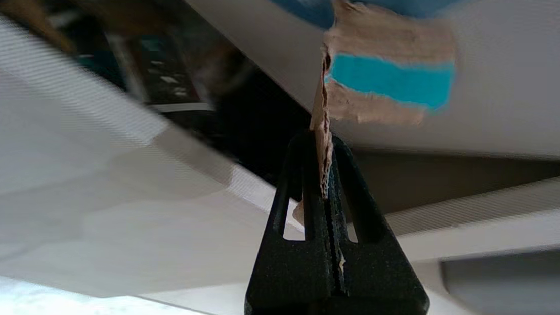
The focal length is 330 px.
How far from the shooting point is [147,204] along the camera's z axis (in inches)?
8.38

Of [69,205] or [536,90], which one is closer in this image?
[536,90]

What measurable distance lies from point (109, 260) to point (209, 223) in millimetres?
170

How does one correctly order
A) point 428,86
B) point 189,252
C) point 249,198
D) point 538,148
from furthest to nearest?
1. point 189,252
2. point 249,198
3. point 538,148
4. point 428,86

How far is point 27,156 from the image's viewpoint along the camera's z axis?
0.170 m

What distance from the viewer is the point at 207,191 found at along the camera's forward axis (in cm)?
19.1

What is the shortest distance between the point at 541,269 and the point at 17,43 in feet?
2.400

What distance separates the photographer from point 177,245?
0.279 metres

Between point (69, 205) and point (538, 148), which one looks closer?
point (538, 148)

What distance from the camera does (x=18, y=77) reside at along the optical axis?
0.416 ft

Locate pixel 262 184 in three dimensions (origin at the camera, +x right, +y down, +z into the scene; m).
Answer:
(-0.010, 0.016, 0.190)

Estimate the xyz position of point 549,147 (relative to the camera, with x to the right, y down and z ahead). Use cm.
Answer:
(12.2, -0.5, 14.5)

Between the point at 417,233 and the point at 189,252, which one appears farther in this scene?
the point at 189,252

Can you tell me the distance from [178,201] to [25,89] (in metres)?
0.099

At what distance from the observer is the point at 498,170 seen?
0.557ft

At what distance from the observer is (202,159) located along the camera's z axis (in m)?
0.170

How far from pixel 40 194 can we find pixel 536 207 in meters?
0.285

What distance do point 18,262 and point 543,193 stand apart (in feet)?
1.578

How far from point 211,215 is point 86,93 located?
0.111 metres

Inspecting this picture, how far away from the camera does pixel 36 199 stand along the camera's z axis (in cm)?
21.6

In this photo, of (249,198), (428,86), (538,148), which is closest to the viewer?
(428,86)

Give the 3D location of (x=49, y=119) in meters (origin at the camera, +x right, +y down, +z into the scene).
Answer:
(-0.100, -0.016, 0.145)

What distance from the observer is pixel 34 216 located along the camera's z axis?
242mm
